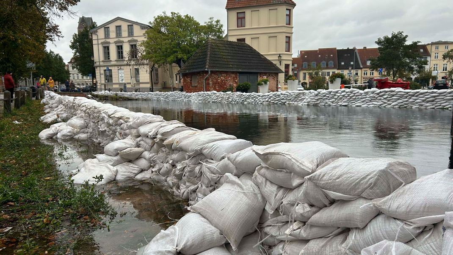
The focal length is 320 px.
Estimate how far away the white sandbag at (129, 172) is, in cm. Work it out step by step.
Endpoints: (116, 172), (141, 169)
Real size ≈ 34.2 cm
Apparent size = √((141 − 116)² + (172 − 169)²) = 25 px
Depth = focal length × real size / apparent size = 320 × 34.2 / 25 = 437.8 cm
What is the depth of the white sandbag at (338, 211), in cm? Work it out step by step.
Endpoints: (316, 213), (379, 213)
Real size ≈ 31.6 cm
Apparent size = 379 − 316 = 63 px
Depth = focal length × real size / apparent size = 320 × 31.6 / 63 = 160.5 cm
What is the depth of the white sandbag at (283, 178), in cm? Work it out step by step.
Endpoints: (255, 169), (302, 183)
Real size ≈ 31.5 cm
Apparent size = √((302 − 255)² + (183 − 169)²) = 49 px
Depth = focal length × real size / apparent size = 320 × 31.5 / 49 = 205.7 cm
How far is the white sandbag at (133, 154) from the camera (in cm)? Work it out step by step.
Endpoints: (118, 152), (143, 151)
Real size ≈ 34.6 cm
Apparent size = √((143 − 118)² + (152 − 151)²) = 25 px
Depth = focal length × real size / apparent size = 320 × 34.6 / 25 = 442.9 cm
